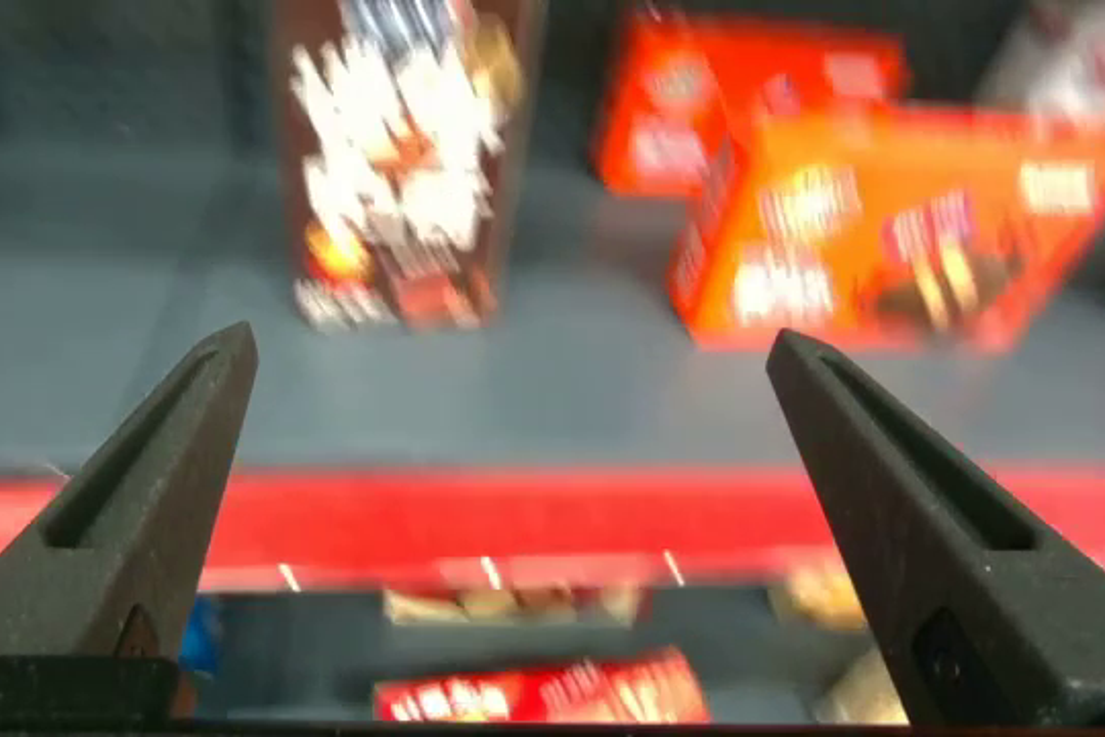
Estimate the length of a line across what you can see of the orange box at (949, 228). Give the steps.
Actual size ≈ 19.6 cm
Opposite edges: (688, 227), (1096, 230)
Size in the image = √((1096 - 688)² + (230 - 227)²) = 408 px
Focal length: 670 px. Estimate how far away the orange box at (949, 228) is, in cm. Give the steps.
Depth = focal length × actual size / size in the image = 670 × 19.6 / 408 = 32.2 cm
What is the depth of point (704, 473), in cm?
26.4
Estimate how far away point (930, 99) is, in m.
0.51
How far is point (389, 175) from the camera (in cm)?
28.7
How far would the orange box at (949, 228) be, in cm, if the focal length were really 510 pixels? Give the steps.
Depth = focal length × actual size / size in the image = 510 × 19.6 / 408 = 24.5 cm
